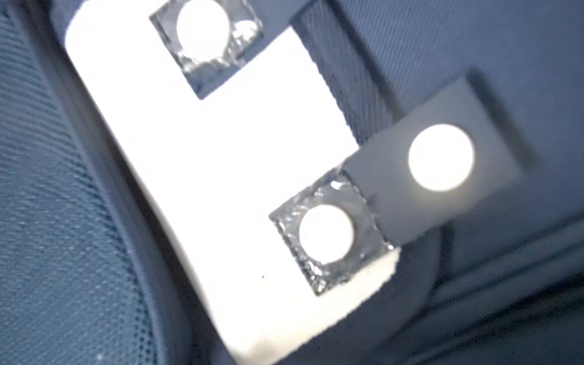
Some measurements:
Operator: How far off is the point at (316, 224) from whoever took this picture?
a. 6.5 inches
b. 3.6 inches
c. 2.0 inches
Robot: b
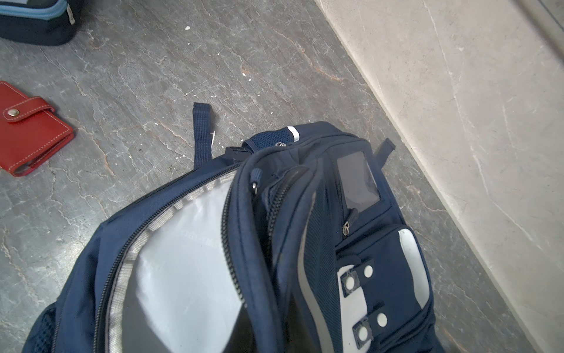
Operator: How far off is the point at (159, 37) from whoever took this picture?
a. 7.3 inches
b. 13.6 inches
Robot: b
